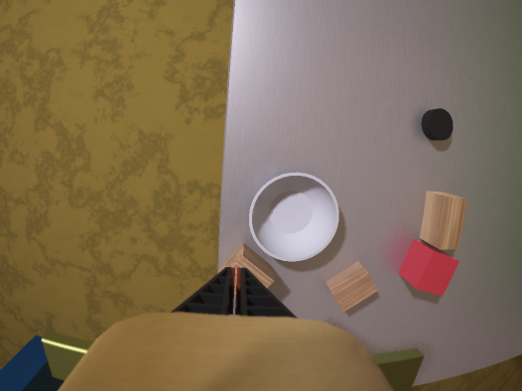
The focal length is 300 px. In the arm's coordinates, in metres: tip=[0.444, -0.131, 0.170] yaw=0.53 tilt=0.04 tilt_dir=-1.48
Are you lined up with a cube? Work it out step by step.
Cube: at (252, 263)
Going straight down, the gripper lands at: (241, 209)
Gap right in the image ≈ 0.013 m
Gap up in the image ≈ -0.046 m
Image right, in the arm's axes = (cos(yaw), sin(yaw)) = (cos(0.53), sin(0.53)) = (0.863, 0.506)
Image up, in the arm's axes = (-sin(yaw), cos(yaw)) = (-0.506, 0.863)
Move = gap right × image right + gap up × image up = 0.013 × (0.863, 0.506) + (-0.046) × (-0.506, 0.863) = (0.034, -0.033) m
Target = tip + move = (0.444, -0.131) + (0.034, -0.033) = (0.478, -0.164) m
Distance to move = √(0.034² + (-0.033)²) = 0.047 m
Lined up (within 0.02 m)? 0.047 ≥ 0.02, so no
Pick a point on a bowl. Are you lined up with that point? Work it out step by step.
Bowl: at (294, 216)
Going straight down, the gripper lands at: (241, 209)
Gap right in the image ≈ 0.058 m
Gap up in the image ≈ -0.005 m
Image right, in the arm's axes = (cos(yaw), sin(yaw)) = (cos(0.53), sin(0.53)) = (0.863, 0.506)
Image up, in the arm's axes = (-sin(yaw), cos(yaw)) = (-0.506, 0.863)
Move = gap right × image right + gap up × image up = 0.058 × (0.863, 0.506) + (-0.005) × (-0.506, 0.863) = (0.053, 0.025) m
Target = tip + move = (0.444, -0.131) + (0.053, 0.025) = (0.497, -0.106) m
Distance to move = √(0.053² + 0.025²) = 0.059 m
Lined up (within 0.02 m)? 0.059 ≥ 0.02, so no
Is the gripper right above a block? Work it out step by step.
Block: at (351, 286)
Going straight down, the gripper lands at: (241, 209)
Gap right in the image ≈ 0.125 m
Gap up in the image ≈ -0.074 m
Image right, in the arm's axes = (cos(yaw), sin(yaw)) = (cos(0.53), sin(0.53)) = (0.863, 0.506)
Image up, in the arm's axes = (-sin(yaw), cos(yaw)) = (-0.506, 0.863)
Move = gap right × image right + gap up × image up = 0.125 × (0.863, 0.506) + (-0.074) × (-0.506, 0.863) = (0.145, -0.001) m
Target = tip + move = (0.444, -0.131) + (0.145, -0.001) = (0.589, -0.132) m
Distance to move = √(0.145² + (-0.001)²) = 0.145 m
Lined up (within 0.02 m)? 0.145 ≥ 0.02, so no
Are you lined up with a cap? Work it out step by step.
Cap: at (437, 124)
Going straight down, the gripper lands at: (241, 209)
Gap right in the image ≈ 0.221 m
Gap up in the image ≈ 0.113 m
Image right, in the arm's axes = (cos(yaw), sin(yaw)) = (cos(0.53), sin(0.53)) = (0.863, 0.506)
Image up, in the arm's axes = (-sin(yaw), cos(yaw)) = (-0.506, 0.863)
Move = gap right × image right + gap up × image up = 0.221 × (0.863, 0.506) + 0.113 × (-0.506, 0.863) = (0.134, 0.209) m
Target = tip + move = (0.444, -0.131) + (0.134, 0.209) = (0.578, 0.078) m
Distance to move = √(0.134² + 0.209²) = 0.248 m
Lined up (within 0.02 m)? 0.248 ≥ 0.02, so no
